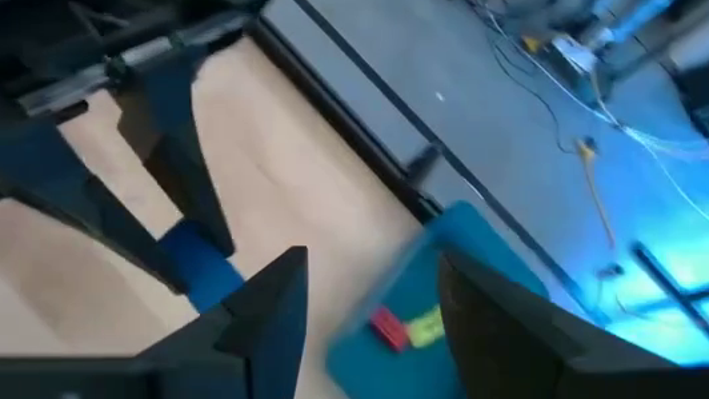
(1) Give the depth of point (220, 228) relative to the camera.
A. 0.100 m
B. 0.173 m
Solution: B
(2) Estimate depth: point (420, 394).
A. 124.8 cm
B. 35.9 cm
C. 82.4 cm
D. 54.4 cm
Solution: B
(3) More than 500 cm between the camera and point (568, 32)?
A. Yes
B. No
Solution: B
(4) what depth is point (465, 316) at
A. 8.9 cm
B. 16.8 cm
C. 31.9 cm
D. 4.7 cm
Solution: A
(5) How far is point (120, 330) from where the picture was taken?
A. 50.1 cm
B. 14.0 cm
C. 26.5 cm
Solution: C
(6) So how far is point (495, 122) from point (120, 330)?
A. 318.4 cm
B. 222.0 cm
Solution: B
